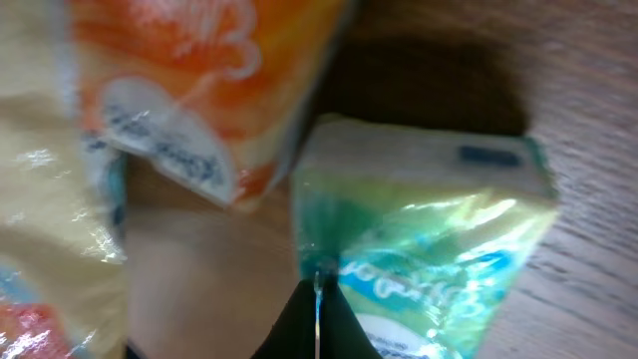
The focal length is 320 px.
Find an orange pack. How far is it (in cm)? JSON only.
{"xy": [200, 68], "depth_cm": 5.7}
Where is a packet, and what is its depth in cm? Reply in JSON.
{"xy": [426, 203], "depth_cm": 6.8}
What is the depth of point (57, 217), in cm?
9.7
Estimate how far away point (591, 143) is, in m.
0.07
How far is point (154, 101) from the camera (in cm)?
6.4
